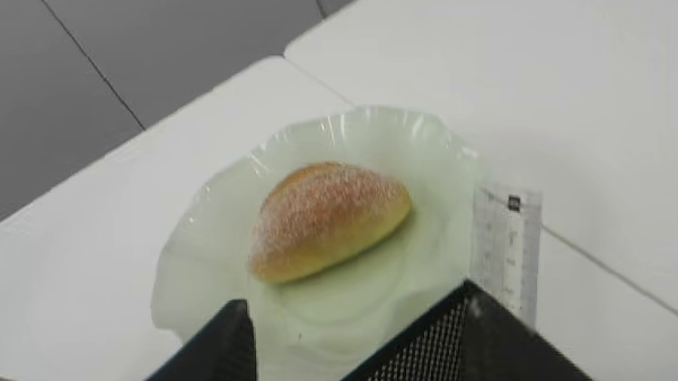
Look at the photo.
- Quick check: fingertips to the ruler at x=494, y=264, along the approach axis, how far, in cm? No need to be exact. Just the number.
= 6
